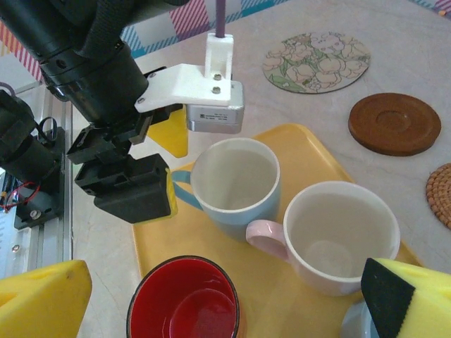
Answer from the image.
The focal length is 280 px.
To end up at the pink handle, should the red cup located at x=187, y=298 be nudged left or right?
Answer:
right
From what you can see, is the light blue ceramic cup located at x=234, y=177 narrow enough to fit between fingers opened to 5.6 cm? Yes or no?
Answer:
No
Moving the yellow tray located at x=282, y=308 toward the red cup located at x=187, y=298: is that a move to the left or to the right in this view?
Answer:
left
With respect to the light blue ceramic cup located at x=234, y=177, what is the relative position of the pink handle located at x=263, y=234 along the camera's left/right, up/down and forward/back axes? Use cm. Count right and down and forward as positive.
Answer:
[2.1, 4.5, -8.4]
To drag the light blue ceramic cup located at x=234, y=177 across to the yellow tray located at x=282, y=308, does it go up or down in the image?
Answer:
down
Should the red cup located at x=187, y=298 go down or up in the frame in order to reach the light blue ceramic cup located at x=234, y=177?
Answer:
up
